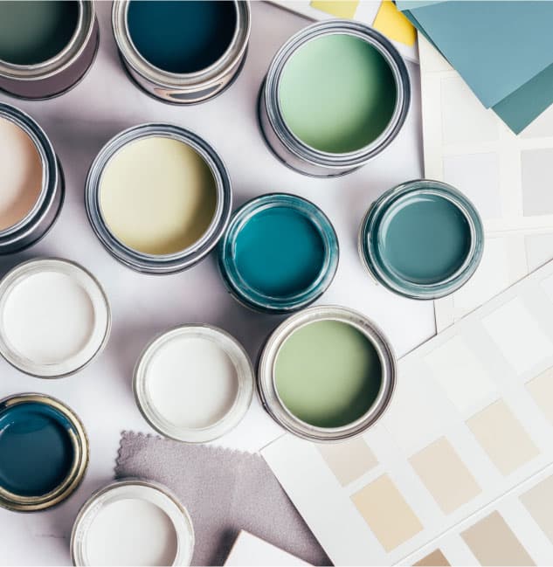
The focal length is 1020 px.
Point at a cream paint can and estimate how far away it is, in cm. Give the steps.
Position in the image: (158, 197)
Edges: (139, 126), (177, 271)
Apparent span = √((177 − 139)² + (271 − 126)²) = 150 px
Physical span ≈ 8.2 cm
Distance = focal length × physical span ÷ apparent span = 1020 × 8.2 ÷ 150 = 55.8 cm
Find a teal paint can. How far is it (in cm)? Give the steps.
Position in the image: (422, 239)
Edges: (359, 244), (483, 236)
Apparent span = √((483 − 359)² + (244 − 236)²) = 124 px
Physical span ≈ 7.0 cm
Distance = focal length × physical span ÷ apparent span = 1020 × 7.0 ÷ 124 = 57.6 cm
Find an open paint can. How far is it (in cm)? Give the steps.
Position in the image: (334, 97)
Edges: (285, 163), (381, 34)
Apparent span = √((381 − 285)² + (163 − 34)²) = 161 px
Physical span ≈ 9.0 cm
Distance = focal length × physical span ÷ apparent span = 1020 × 9.0 ÷ 161 = 57.0 cm
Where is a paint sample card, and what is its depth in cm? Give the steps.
Position in the image: (259, 554)
Edges: (231, 549), (308, 563)
Apparent span = √((308 − 231)² + (563 − 549)²) = 78 px
Physical span ≈ 4.6 cm
Distance = focal length × physical span ÷ apparent span = 1020 × 4.6 ÷ 78 = 60.2 cm
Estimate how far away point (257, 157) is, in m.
0.59
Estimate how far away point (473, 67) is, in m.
0.58
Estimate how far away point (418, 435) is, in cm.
59.4
